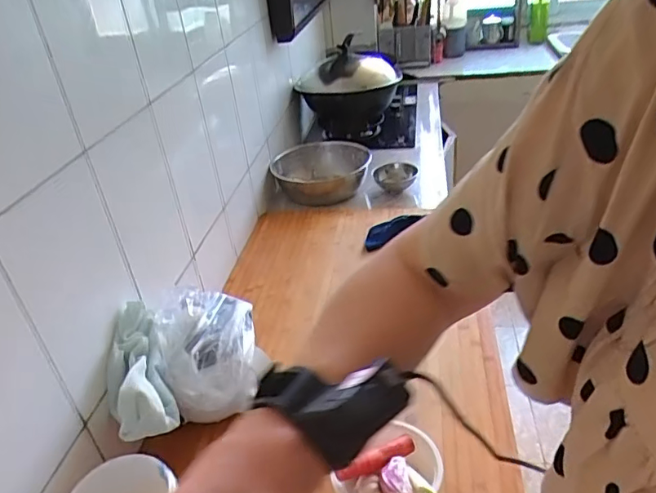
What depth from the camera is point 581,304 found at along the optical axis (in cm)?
30.1

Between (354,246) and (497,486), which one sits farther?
(354,246)

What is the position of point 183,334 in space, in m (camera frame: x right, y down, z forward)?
(-0.217, 0.132, 0.784)

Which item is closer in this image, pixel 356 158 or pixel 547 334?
pixel 547 334

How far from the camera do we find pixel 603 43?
0.825ft

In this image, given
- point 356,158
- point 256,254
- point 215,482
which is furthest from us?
point 356,158

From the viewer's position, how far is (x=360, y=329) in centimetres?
34.4

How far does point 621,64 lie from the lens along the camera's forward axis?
0.241 m

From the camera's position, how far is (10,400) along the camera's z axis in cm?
60.2

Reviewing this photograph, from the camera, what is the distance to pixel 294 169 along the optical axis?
175.8 cm

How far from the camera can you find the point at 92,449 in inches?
26.67

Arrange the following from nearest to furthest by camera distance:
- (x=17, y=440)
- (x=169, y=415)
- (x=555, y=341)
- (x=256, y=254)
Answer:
(x=555, y=341) → (x=17, y=440) → (x=169, y=415) → (x=256, y=254)

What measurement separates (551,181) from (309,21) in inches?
86.59

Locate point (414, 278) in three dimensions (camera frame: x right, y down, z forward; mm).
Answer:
(61, 23, 365)

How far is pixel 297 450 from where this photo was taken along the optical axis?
0.927 ft

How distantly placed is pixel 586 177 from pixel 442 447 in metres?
0.574

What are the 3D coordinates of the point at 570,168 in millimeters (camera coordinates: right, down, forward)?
(128, -41, 275)

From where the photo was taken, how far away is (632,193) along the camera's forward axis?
0.831 feet

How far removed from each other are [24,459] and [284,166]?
48.57 inches

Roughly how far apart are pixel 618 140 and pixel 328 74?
72.64 inches

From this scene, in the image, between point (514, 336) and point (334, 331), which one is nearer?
point (334, 331)

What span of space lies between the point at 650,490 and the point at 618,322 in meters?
0.088

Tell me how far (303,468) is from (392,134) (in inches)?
81.27
